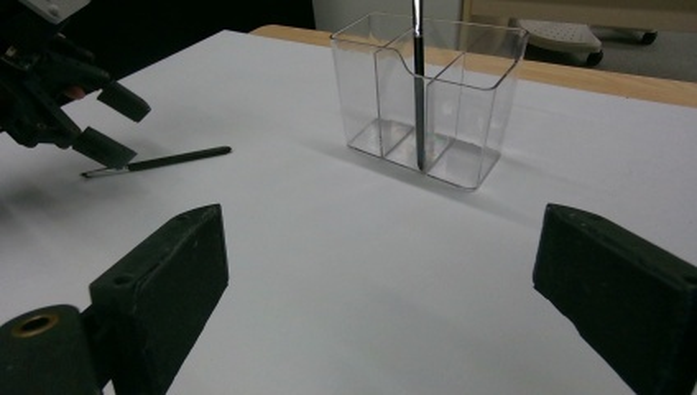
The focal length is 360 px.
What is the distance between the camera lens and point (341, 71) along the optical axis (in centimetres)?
28.1

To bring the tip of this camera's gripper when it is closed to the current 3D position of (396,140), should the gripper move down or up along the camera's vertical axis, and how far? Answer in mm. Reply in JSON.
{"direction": "up", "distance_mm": 52}

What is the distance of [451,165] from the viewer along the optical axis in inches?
10.63

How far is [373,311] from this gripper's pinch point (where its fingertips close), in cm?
11.8

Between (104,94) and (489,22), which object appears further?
(489,22)

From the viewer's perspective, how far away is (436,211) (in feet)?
0.868

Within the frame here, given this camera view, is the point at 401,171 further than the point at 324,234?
Yes

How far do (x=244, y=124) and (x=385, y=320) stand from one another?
0.895ft

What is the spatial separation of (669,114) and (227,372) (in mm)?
409

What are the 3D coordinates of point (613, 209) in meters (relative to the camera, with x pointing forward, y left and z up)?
(0.245, -0.184, -0.009)

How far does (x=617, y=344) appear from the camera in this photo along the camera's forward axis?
0.074 m

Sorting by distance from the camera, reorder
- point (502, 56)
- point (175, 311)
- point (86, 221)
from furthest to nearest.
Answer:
point (86, 221) → point (502, 56) → point (175, 311)

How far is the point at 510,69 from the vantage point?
0.756 ft

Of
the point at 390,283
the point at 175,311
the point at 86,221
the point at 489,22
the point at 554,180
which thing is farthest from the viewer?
the point at 489,22

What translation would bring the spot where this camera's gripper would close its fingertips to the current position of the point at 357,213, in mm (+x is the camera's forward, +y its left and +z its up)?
(161, 1, -6)

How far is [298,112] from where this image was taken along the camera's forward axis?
0.394m

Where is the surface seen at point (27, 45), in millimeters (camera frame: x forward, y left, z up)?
(266, 240, 113)

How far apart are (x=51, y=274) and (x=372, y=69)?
28.1 centimetres

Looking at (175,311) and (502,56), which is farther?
(502,56)

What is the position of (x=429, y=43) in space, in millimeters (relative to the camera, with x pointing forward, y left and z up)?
(282, -65, 121)

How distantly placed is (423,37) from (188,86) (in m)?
0.343

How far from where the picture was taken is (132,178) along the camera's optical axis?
0.341m

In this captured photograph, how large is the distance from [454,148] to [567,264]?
0.181 metres

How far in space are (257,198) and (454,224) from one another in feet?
0.521

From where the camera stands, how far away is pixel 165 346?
6.7 centimetres

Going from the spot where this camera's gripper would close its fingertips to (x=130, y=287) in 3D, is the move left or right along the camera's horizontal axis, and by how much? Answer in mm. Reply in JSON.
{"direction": "left", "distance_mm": 45}

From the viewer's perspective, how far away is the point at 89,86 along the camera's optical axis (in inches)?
12.36
